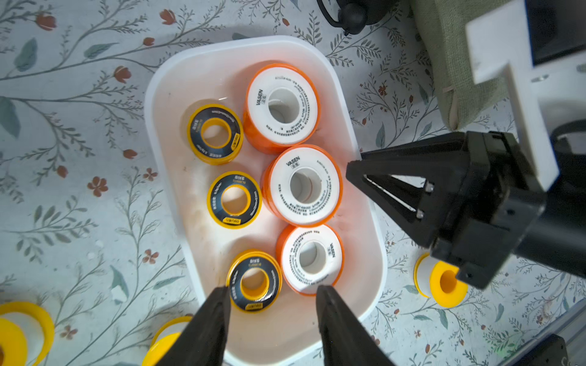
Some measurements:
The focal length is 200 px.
Question: which direction should the robot hand go, and how much, to face the orange spool near x=281, y=104 straight on
No need to be exact. Tell me briefly.
Answer: 0 centimeters right and 6 centimeters up, then it's aligned.

Question: I need to line up with the yellow spool near x=438, y=285. How far sideways? No need to be exact. Tell me briefly.
Answer: 20 centimeters right.

Question: Where along the depth axis is the yellow spool near x=438, y=285, counting from the camera? No need to be exact. Tell me briefly.
Answer: About 26 centimeters.

Question: What's the distance to the orange spool near x=281, y=104 from the camera position? No need to be exact. Tell me briefly.
Answer: I'd estimate 20 centimeters.

